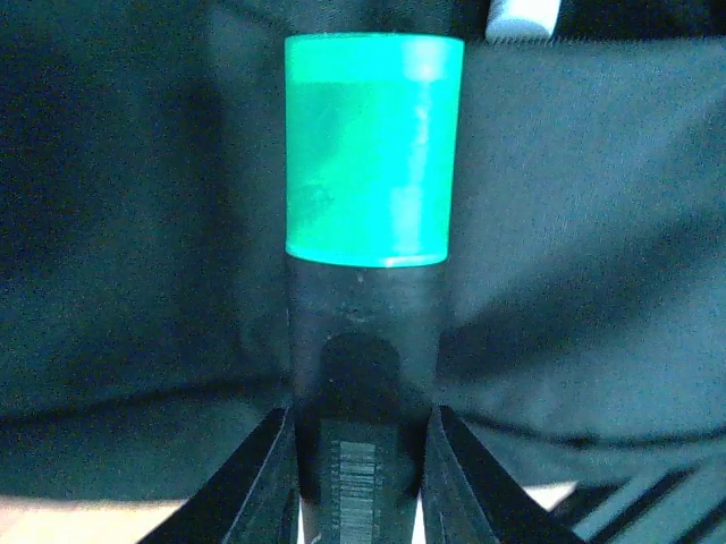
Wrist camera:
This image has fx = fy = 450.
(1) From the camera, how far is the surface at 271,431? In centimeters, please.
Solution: 8.1
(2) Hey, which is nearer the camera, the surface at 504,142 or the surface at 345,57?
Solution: surface at 345,57
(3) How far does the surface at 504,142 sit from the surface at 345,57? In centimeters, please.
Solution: 7.7
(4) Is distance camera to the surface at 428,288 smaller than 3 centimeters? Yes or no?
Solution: No.
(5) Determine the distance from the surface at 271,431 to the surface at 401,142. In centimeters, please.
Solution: 5.5
